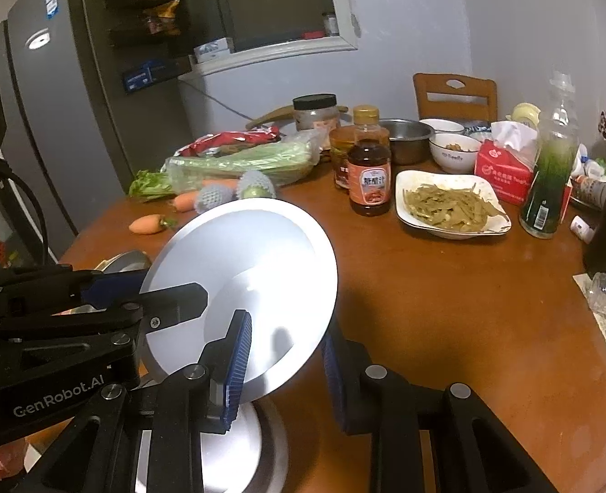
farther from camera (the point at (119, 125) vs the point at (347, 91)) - The point at (347, 91)
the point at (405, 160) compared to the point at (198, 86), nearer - The point at (405, 160)
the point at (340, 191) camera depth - 0.47 meters
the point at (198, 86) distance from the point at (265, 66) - 0.37 meters
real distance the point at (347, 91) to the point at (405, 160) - 0.95 meters
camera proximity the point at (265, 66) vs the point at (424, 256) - The point at (424, 256)
